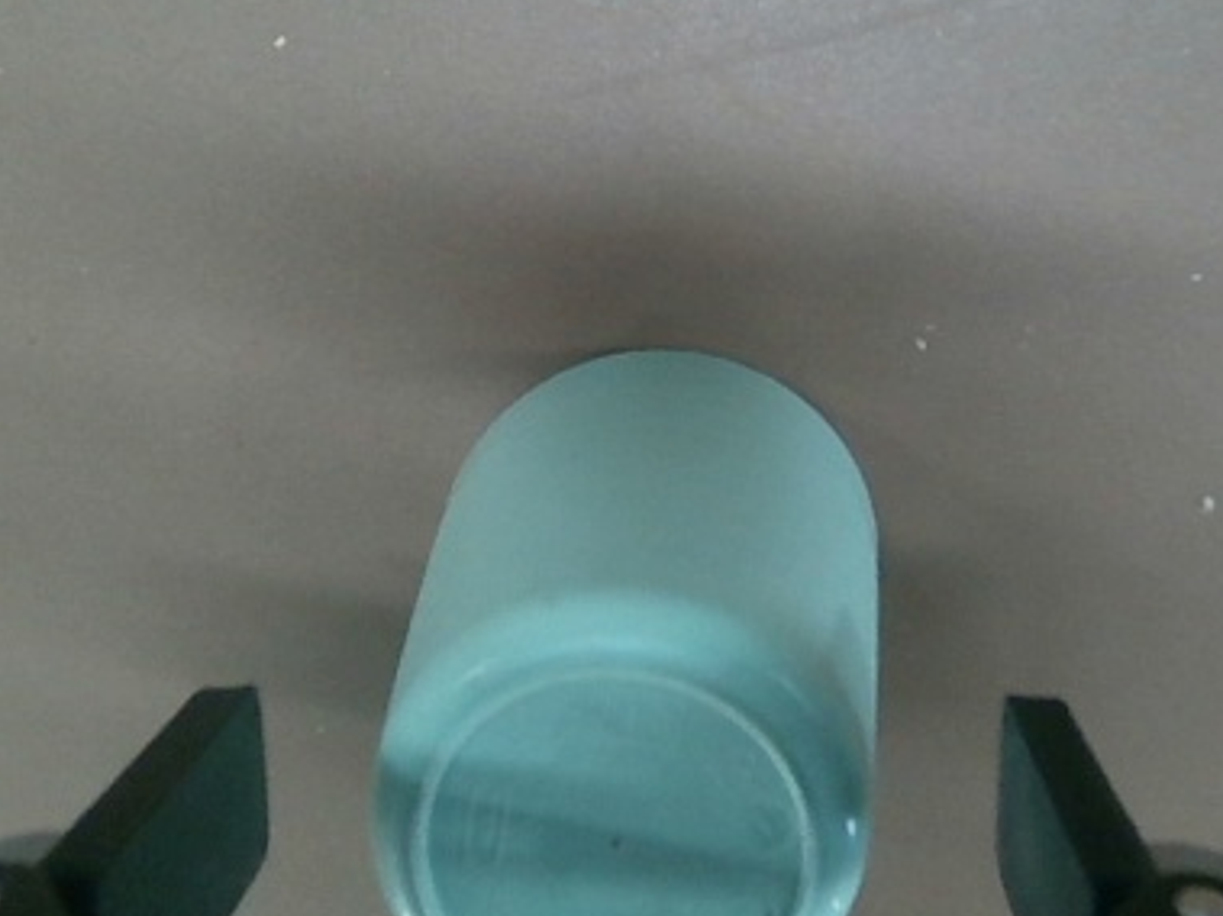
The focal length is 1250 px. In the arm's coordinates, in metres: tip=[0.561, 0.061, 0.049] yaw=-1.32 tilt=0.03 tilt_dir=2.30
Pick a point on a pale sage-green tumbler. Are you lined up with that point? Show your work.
Pale sage-green tumbler: pixel (630, 733)
Going straight down, the gripper lands at: (645, 727)
Gap right in the picture ≈ 0.001 m
Gap up in the picture ≈ 0.015 m
Picture right, in the arm's axes = (cos(yaw), sin(yaw)) = (cos(-1.32), sin(-1.32)) = (0.248, -0.969)
Picture up, in the arm's axes = (-sin(yaw), cos(yaw)) = (0.969, 0.248)
Move = gap right × picture right + gap up × picture up = 0.001 × (0.248, -0.969) + 0.015 × (0.969, 0.248) = (0.015, 0.003) m
Goal = tip + move = (0.561, 0.061) + (0.015, 0.003) = (0.576, 0.064) m
Length of the move = √(0.015² + 0.003²) = 0.015 m
Lined up (within 0.02 m)? 0.015 < 0.02, so yes
